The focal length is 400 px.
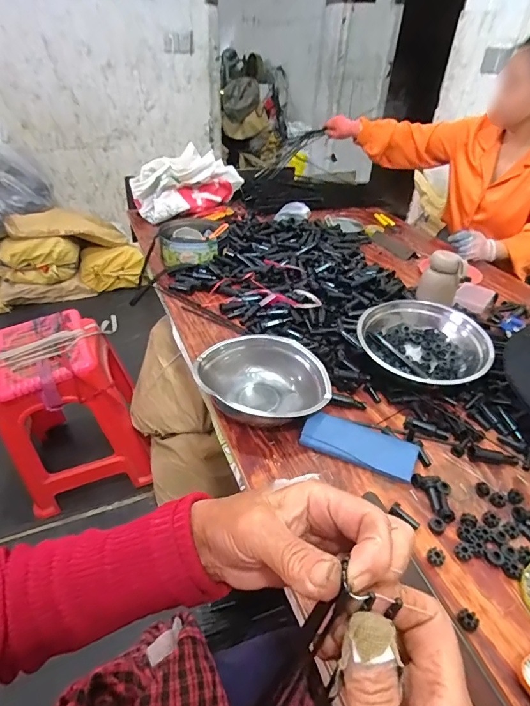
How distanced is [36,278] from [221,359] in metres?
1.93

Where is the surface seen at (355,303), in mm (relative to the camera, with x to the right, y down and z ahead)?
(202, -110, 883)

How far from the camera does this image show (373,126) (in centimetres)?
143.8

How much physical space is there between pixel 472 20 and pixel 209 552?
8.606ft

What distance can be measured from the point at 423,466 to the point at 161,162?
1.18 meters

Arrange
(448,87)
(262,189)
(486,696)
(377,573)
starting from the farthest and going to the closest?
(448,87)
(262,189)
(486,696)
(377,573)

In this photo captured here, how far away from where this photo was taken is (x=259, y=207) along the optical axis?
1413 mm

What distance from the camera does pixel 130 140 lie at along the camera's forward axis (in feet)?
8.26

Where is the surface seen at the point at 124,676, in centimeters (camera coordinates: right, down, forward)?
(-14.7, 33.7, 41.4)

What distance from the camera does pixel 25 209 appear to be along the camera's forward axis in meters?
2.13

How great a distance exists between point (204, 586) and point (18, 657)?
0.17m

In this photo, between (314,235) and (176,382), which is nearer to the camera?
(176,382)

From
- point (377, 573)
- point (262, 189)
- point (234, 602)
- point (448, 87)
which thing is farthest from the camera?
point (448, 87)

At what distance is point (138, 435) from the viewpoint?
1226mm

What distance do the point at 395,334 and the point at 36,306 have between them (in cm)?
219.7

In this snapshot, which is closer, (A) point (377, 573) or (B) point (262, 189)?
(A) point (377, 573)

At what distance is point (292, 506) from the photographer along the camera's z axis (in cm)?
24.5

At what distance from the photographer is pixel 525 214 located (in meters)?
1.26

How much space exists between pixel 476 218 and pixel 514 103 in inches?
13.00

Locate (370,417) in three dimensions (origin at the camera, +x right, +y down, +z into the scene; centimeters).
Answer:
(17.3, 10.7, 65.4)

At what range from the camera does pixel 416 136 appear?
56.51 inches

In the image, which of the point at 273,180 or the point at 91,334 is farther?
the point at 273,180

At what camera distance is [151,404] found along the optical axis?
3.682ft
